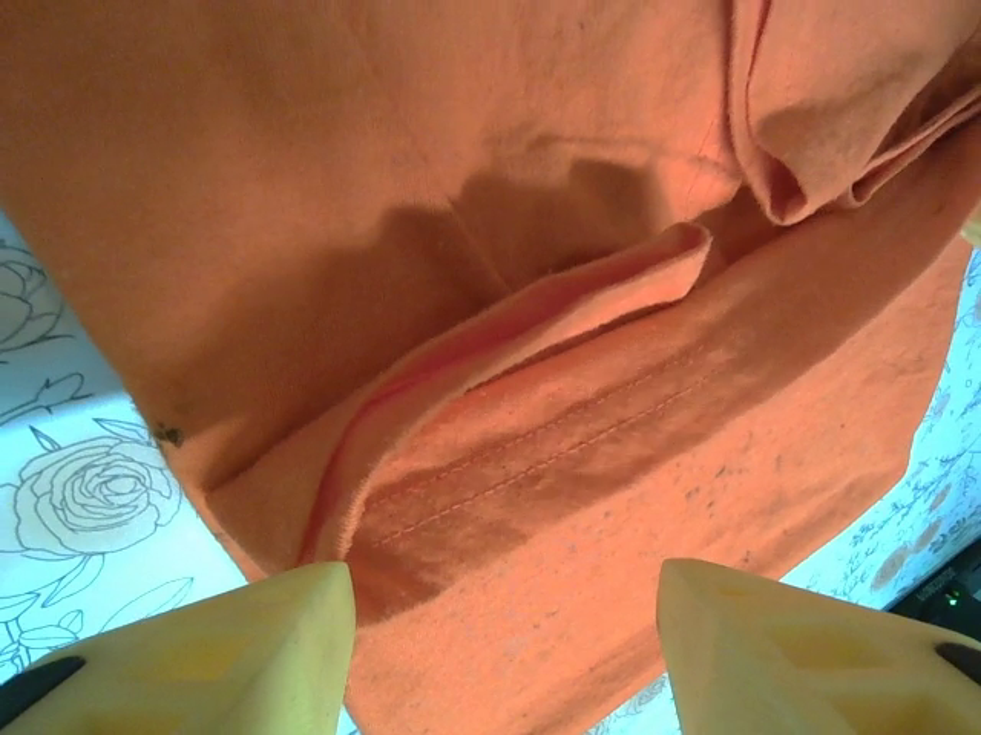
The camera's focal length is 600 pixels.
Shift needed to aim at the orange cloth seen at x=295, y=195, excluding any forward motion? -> Left by 3.7 centimetres, up by 5.3 centimetres.
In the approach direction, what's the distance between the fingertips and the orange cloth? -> 3.9 centimetres.
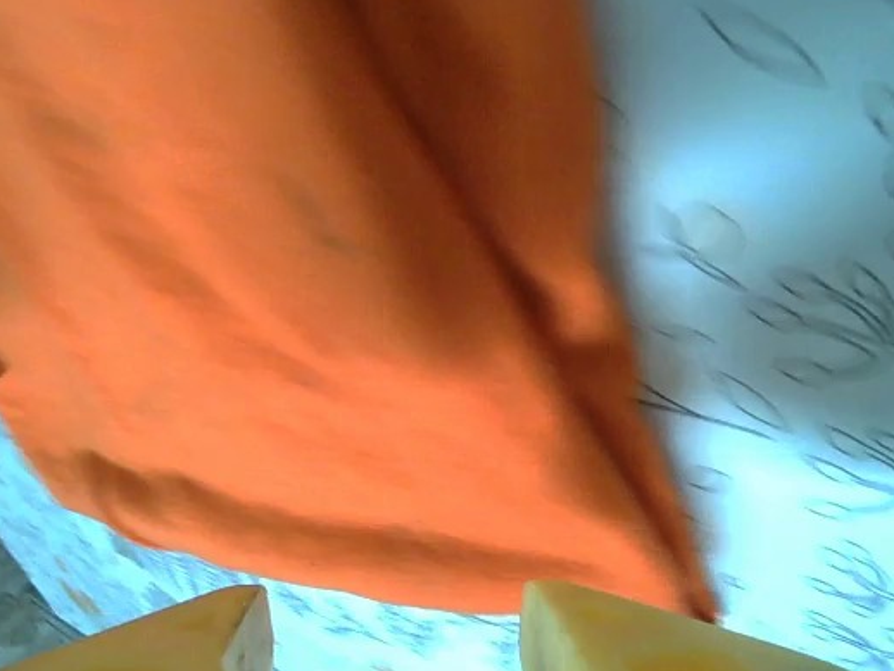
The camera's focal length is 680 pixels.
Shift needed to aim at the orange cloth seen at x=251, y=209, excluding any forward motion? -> Left by 2.2 centimetres, up by 4.8 centimetres.
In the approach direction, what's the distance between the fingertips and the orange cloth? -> 3.6 centimetres.
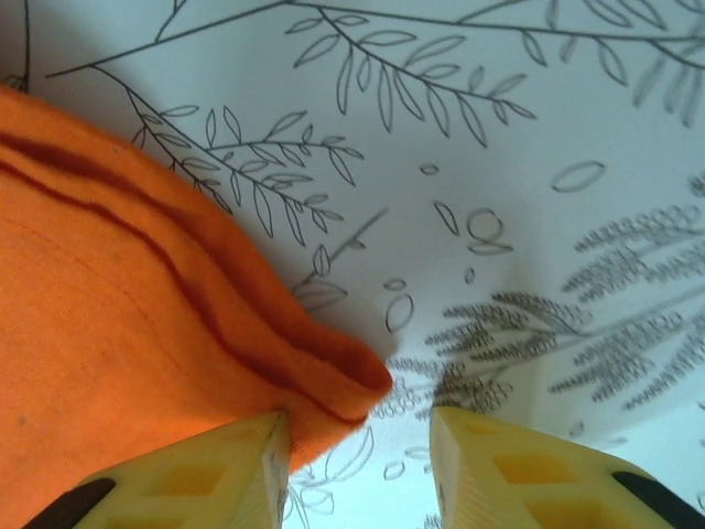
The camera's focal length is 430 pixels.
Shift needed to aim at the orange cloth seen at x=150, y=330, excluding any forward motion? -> Left by 4.3 centimetres, up by 2.3 centimetres.
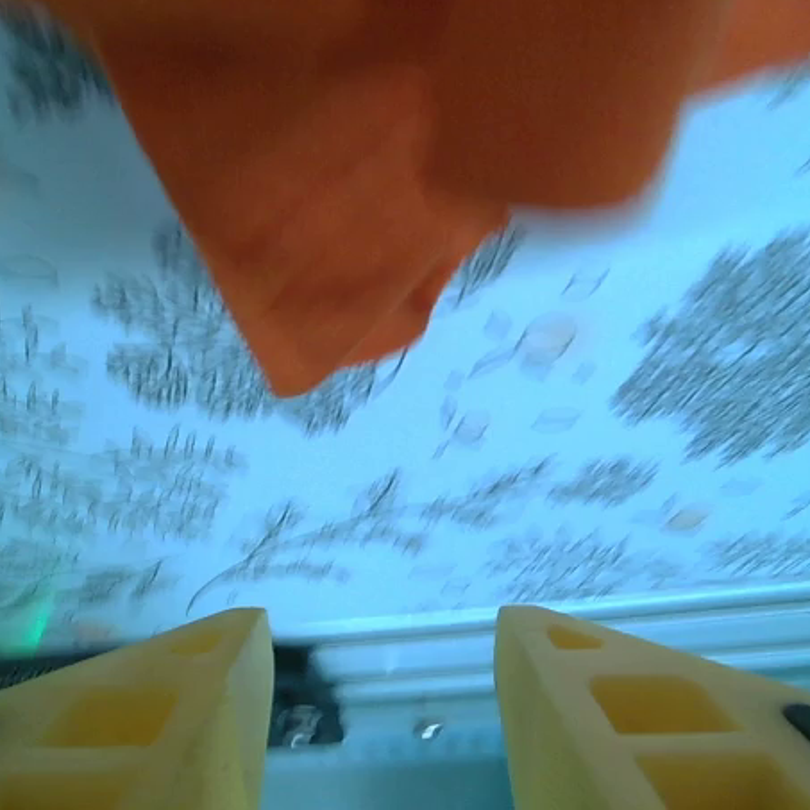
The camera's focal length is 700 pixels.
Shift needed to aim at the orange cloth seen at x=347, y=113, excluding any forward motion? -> Left by 0.5 centimetres, up by 6.4 centimetres.
